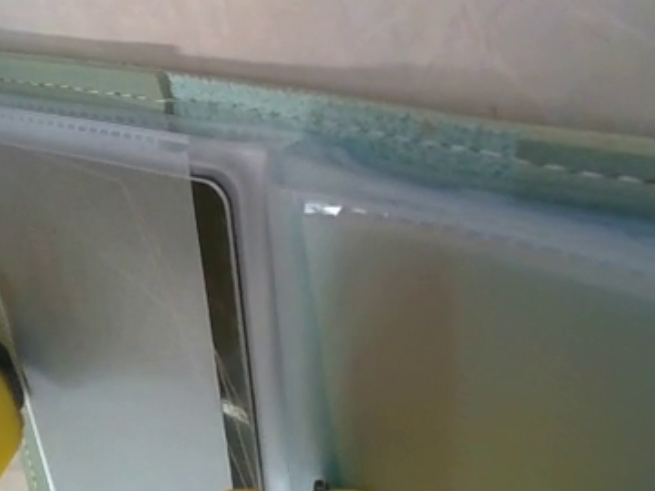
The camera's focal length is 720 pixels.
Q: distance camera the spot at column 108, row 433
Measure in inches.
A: 4.6 in
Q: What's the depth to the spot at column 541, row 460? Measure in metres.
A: 0.073 m
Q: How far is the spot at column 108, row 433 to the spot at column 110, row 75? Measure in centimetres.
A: 6.1 cm
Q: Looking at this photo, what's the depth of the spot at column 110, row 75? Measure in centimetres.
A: 9.2 cm
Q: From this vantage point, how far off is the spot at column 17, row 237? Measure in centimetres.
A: 10.9 cm
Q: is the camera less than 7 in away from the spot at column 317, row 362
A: Yes
